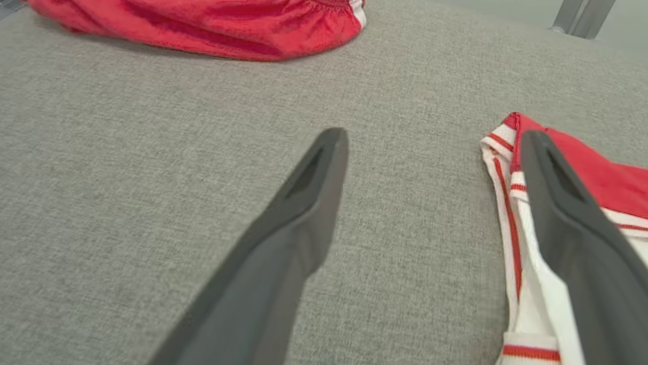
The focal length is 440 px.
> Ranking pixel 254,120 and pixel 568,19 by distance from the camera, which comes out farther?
pixel 568,19
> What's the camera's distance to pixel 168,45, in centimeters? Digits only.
28.7
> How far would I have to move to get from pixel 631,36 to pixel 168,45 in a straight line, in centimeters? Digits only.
69.5
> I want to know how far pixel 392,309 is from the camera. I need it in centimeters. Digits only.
18.9
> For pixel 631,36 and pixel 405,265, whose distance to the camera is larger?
pixel 631,36
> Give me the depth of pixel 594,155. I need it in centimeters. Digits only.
23.3
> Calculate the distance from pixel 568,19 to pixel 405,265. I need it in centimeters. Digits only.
63.8
